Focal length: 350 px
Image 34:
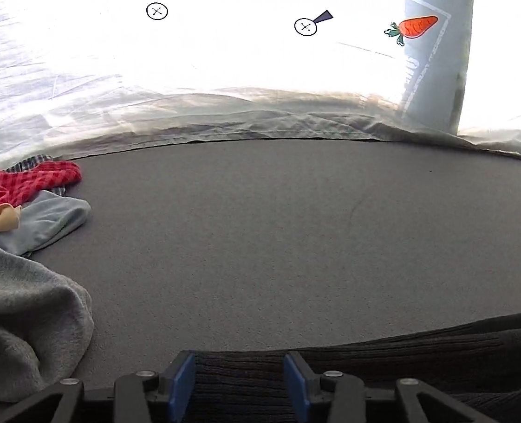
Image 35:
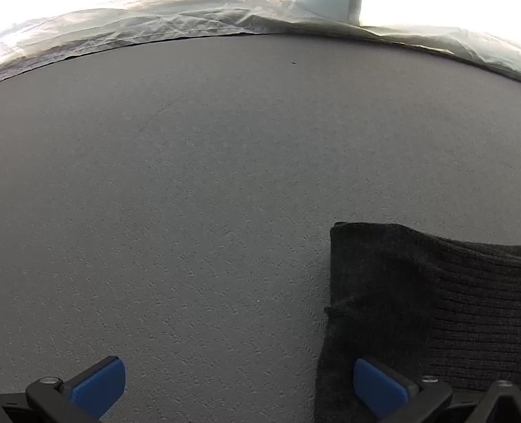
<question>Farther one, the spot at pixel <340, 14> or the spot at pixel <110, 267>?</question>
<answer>The spot at pixel <340, 14> is the farther one.</answer>
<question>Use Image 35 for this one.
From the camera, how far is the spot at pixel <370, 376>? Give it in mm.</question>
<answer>I'd estimate 113mm.</answer>
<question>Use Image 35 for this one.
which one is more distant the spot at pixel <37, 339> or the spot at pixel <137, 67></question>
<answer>That's the spot at pixel <137, 67>.</answer>
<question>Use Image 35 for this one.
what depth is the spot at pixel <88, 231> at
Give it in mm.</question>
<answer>The depth is 208mm.</answer>
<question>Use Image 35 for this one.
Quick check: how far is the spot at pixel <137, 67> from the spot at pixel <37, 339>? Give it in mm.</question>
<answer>~300mm</answer>
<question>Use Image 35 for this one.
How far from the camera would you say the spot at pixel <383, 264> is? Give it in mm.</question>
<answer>Depth: 158mm.</answer>
